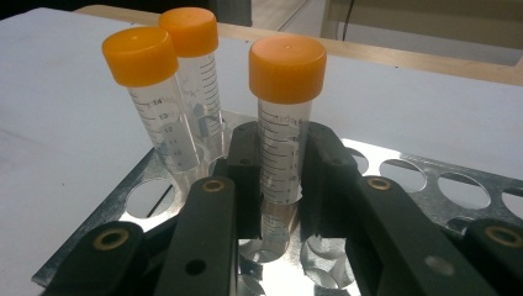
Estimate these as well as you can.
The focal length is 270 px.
Q: need width of the orange cap at (x=138, y=52)
No need to be exact. Use a full sentence.
A: A grasp on the orange cap at (x=138, y=52) requires a jaw opening of about 20 mm.
Q: How far away from the viewer does the orange-capped tube at (x=288, y=57) sit? No need to be exact. Use a full sentence.
A: The estimated depth of the orange-capped tube at (x=288, y=57) from the camera is 62 mm.
Q: What is the distance between the orange cap at (x=138, y=52) and the orange-capped tube at (x=288, y=57), measured point to point? No need to be exact. Use a full sentence.
A: The distance separating the orange cap at (x=138, y=52) and the orange-capped tube at (x=288, y=57) is roughly 44 mm.
